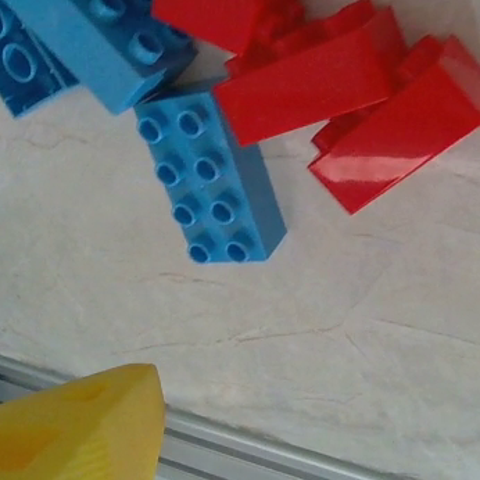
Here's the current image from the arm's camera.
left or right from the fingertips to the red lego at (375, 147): Right
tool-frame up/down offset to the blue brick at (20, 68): Up by 26mm
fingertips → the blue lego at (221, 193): 105mm
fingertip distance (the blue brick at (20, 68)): 161mm
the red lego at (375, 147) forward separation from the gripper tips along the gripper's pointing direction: 67mm
